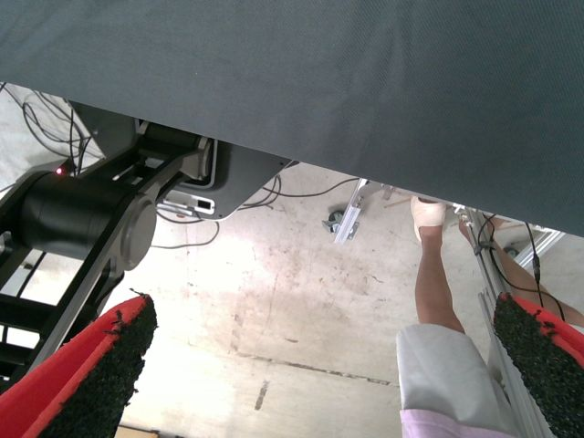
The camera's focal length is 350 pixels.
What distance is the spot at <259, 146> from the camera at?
About 8.9 inches
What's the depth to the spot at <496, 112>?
About 7.6 inches
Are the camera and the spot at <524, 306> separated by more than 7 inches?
No
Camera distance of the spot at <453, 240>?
About 56.9 inches
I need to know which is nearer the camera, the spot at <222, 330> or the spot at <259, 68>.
The spot at <259, 68>
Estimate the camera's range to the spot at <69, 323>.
About 15.3 inches
